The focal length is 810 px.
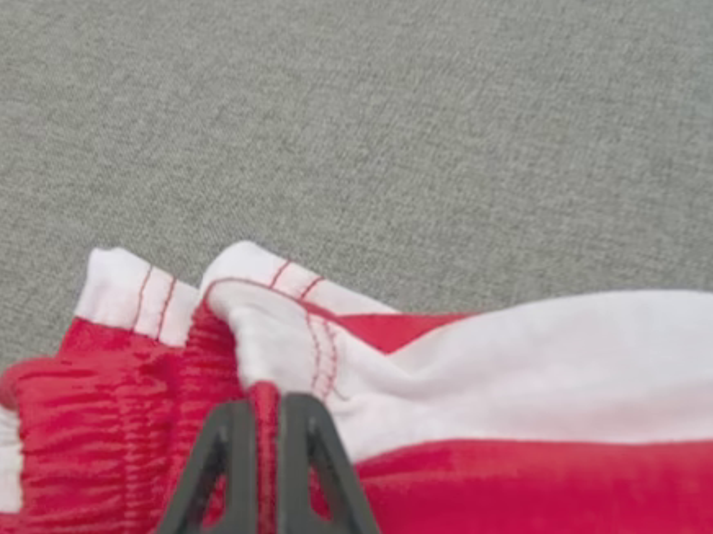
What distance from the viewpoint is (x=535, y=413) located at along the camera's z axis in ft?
0.406

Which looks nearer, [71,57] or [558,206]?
[558,206]

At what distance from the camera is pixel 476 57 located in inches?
8.80

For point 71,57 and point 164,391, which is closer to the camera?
point 164,391

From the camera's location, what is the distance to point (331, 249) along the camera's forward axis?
0.562 ft

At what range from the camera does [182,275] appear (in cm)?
16.6

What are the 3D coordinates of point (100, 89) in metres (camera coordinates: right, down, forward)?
(-0.068, -0.047, 0.211)

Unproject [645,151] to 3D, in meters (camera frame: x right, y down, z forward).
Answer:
(0.066, -0.026, 0.197)

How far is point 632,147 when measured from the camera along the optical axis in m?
0.198

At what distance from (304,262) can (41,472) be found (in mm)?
77

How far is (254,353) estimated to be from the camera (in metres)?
0.120

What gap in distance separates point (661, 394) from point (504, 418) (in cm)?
2.3

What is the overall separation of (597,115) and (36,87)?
0.144 metres

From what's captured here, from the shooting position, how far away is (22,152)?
19.3 centimetres

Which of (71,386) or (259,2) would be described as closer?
(71,386)

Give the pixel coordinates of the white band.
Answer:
[681, 376]

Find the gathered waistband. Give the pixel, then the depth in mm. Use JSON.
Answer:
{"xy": [76, 480], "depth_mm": 103}

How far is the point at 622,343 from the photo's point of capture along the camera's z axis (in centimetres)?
13.1

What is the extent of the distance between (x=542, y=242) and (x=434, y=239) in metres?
0.022
